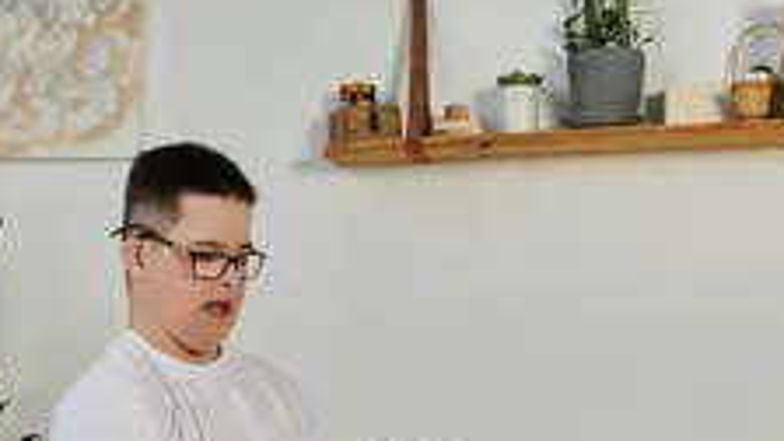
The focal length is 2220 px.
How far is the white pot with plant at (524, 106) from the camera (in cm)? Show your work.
Opposite edges: (521, 70), (521, 133)
Real span ~ 10.5 cm
Span in pixels = 133 - 70 = 63 px
Depth = focal length * real span / span in pixels = 2220 * 10.5 / 63 = 370.0 cm
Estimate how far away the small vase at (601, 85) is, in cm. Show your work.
Opposite edges: (605, 45), (605, 126)
Real span ~ 13.3 cm
Span in pixels = 126 - 45 = 81 px
Depth = focal length * real span / span in pixels = 2220 * 13.3 / 81 = 364.5 cm
